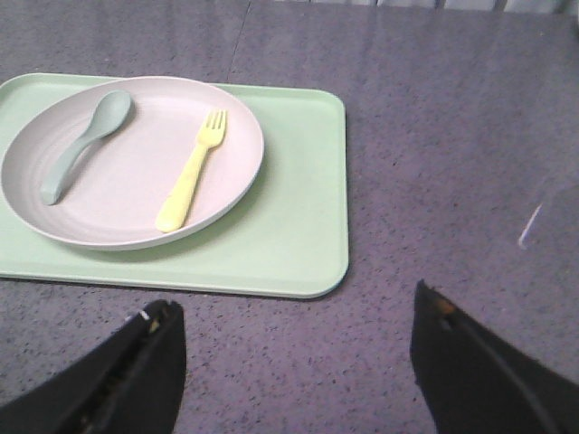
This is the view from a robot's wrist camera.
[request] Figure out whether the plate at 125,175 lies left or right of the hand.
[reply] Left.
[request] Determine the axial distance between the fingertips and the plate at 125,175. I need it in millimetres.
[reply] ~297 millimetres.
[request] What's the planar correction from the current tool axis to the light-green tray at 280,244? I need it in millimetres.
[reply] Left 9 millimetres, then down 86 millimetres.
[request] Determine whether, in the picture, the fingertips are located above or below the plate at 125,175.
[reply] Below.
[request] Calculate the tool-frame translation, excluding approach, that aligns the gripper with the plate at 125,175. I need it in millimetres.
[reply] Left 154 millimetres, then down 47 millimetres.
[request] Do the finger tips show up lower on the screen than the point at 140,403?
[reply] No.
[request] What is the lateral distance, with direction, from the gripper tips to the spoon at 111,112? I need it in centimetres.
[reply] Left 18.2 centimetres.
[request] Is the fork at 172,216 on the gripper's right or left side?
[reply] Left.
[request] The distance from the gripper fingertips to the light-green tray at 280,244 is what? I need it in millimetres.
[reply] ~249 millimetres.
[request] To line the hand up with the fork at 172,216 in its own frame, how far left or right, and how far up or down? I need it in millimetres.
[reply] Left 101 millimetres, then down 68 millimetres.
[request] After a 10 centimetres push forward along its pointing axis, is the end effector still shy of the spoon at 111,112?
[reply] Yes.
